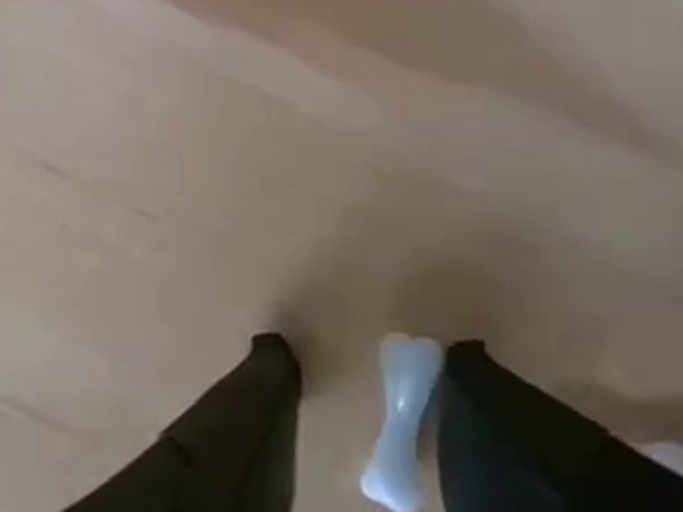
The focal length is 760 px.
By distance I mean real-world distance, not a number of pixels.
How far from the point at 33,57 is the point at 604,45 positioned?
7.2 centimetres

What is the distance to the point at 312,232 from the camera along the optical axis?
9.9 centimetres

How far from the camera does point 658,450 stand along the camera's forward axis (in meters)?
0.10

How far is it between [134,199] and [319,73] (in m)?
0.03

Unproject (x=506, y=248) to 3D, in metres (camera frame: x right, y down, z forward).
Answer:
(0.021, -0.001, 0.099)

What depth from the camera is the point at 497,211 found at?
0.323 ft

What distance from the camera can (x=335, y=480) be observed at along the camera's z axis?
0.10 m

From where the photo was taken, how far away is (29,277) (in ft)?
0.33

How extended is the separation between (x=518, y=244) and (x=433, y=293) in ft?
0.04

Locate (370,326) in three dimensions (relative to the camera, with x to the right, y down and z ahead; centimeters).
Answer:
(0.4, 0.9, 10.1)

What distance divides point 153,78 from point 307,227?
0.03 metres

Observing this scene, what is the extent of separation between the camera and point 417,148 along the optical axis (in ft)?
0.32

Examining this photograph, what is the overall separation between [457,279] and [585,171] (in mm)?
21

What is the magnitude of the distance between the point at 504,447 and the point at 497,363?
0.068 feet

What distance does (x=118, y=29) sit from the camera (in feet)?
0.31

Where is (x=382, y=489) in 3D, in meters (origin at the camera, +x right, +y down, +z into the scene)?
(0.005, 0.032, 0.103)

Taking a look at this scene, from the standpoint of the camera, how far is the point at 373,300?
0.10 m

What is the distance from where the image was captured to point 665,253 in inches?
3.91
